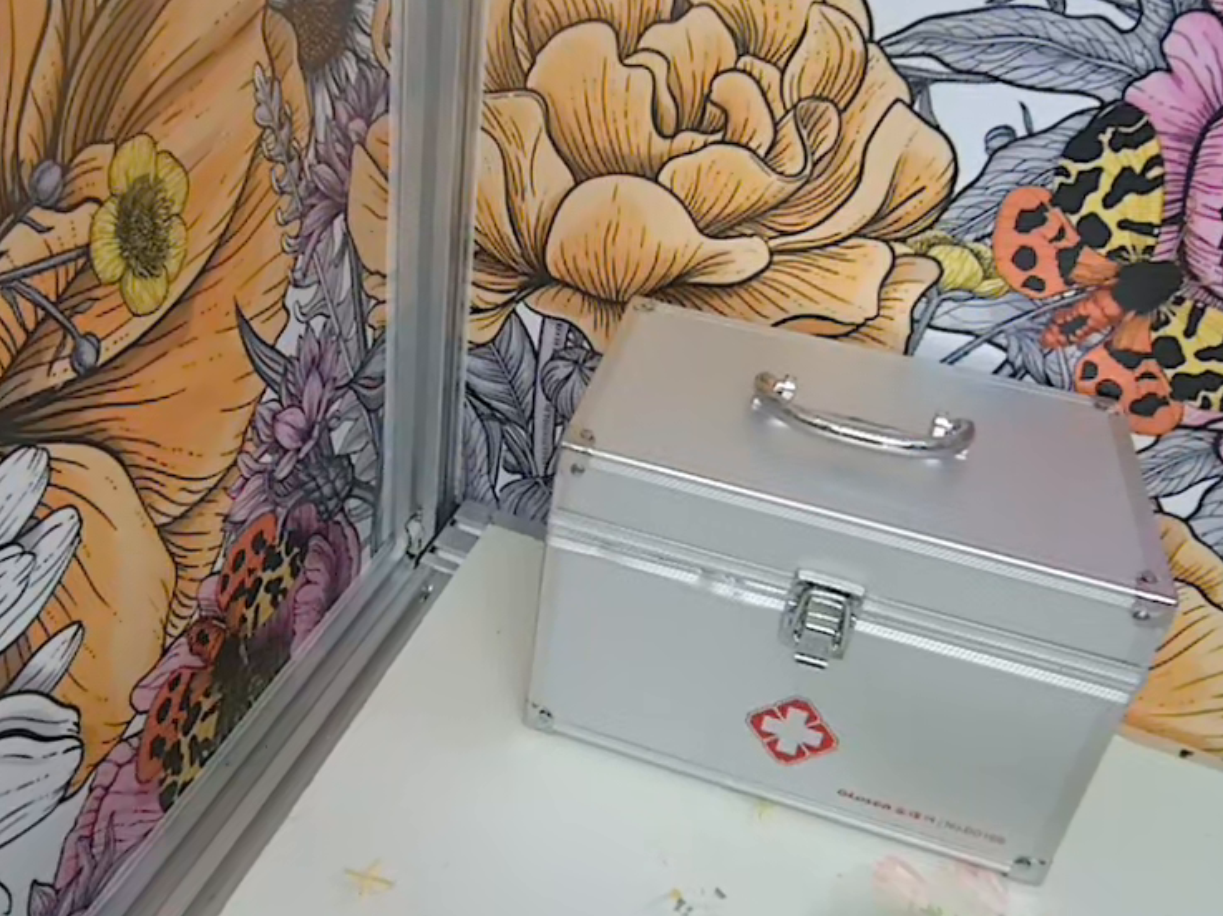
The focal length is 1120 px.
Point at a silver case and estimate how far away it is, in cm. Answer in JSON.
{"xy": [996, 560], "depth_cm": 44.8}
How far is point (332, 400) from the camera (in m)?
0.619
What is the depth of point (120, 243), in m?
0.415
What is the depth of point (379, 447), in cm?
70.0
